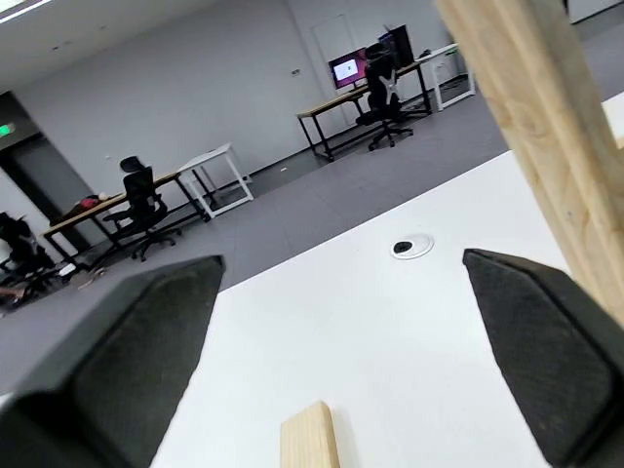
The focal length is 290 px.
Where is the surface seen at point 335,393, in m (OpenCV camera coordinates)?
(0.009, 0.126, 0.258)

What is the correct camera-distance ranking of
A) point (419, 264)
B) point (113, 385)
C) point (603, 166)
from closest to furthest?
point (113, 385) → point (603, 166) → point (419, 264)

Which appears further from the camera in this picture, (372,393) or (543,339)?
(372,393)

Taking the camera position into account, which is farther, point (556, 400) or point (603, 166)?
point (603, 166)

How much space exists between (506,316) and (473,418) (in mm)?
171

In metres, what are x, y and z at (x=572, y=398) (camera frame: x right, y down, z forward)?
(0.045, 0.027, 0.054)

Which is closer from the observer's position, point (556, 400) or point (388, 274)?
point (556, 400)

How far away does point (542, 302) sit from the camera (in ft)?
0.204

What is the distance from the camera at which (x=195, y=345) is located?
7.8 centimetres

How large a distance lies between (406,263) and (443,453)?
8.62 inches

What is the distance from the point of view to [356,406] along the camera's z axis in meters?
0.241

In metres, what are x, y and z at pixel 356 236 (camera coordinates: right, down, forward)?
(0.051, -0.021, 0.485)

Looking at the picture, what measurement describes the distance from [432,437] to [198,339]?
0.195 m

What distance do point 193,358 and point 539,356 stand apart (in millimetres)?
81

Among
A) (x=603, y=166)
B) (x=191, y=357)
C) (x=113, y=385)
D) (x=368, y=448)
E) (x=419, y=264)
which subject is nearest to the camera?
(x=113, y=385)

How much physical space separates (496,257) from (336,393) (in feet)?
0.719

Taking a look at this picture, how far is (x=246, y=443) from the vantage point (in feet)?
0.827

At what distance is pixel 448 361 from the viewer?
0.245 m

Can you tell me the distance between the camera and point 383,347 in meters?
0.282

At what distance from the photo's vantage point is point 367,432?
0.724 ft

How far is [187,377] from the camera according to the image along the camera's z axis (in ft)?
0.241

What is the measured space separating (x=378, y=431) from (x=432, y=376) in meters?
0.060

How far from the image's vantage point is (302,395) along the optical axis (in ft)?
0.885
